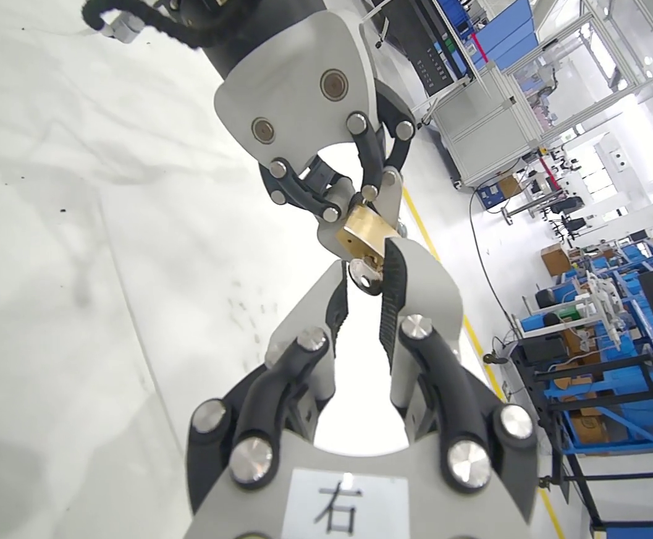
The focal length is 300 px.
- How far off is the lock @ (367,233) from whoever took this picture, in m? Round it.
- Close to 0.14 meters.
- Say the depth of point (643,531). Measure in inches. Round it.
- About 74 inches.
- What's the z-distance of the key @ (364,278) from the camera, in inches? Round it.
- Roughly 6 inches from the viewpoint.
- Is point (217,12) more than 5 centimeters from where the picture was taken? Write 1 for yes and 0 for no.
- 1
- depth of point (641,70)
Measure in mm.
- Point (641,70) sits about 1999 millimeters away.
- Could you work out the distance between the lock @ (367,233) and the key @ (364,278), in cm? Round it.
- The distance is about 2 centimeters.
